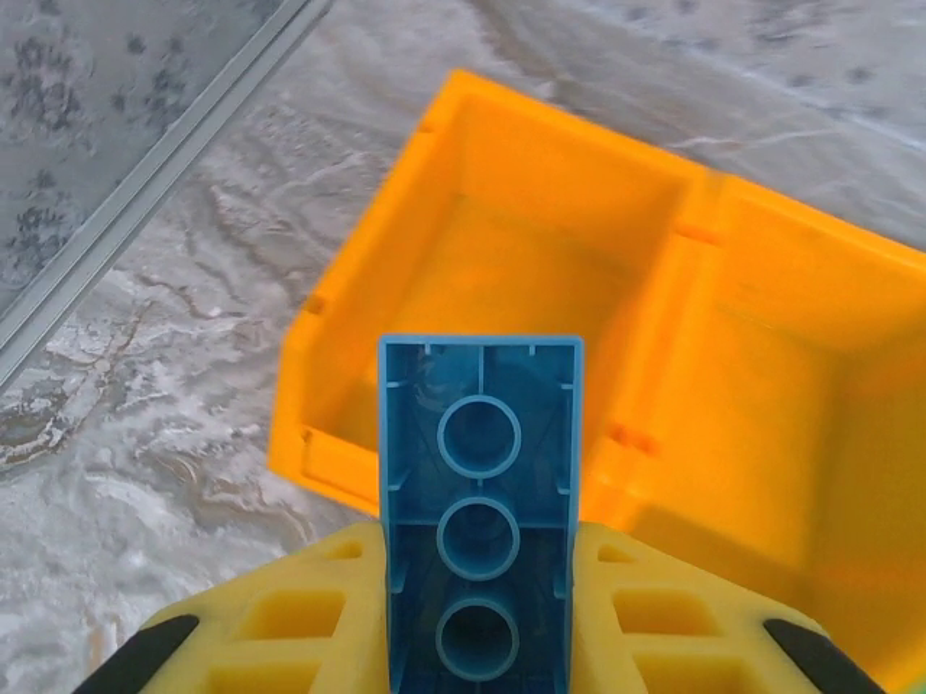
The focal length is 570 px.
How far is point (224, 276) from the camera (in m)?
0.286
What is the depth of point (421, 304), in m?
0.285
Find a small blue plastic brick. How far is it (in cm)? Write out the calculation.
Location: (481, 412)
Edges: (381, 514), (576, 514)
Size in the image = 576 - 381 = 195 px
Physical size ≈ 2.8 cm
Distance from the camera = focal length * physical size / size in the image = 570 * 2.8 / 195 = 8.2 cm
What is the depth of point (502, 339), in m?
0.086
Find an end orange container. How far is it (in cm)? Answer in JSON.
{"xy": [750, 326], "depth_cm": 29.2}
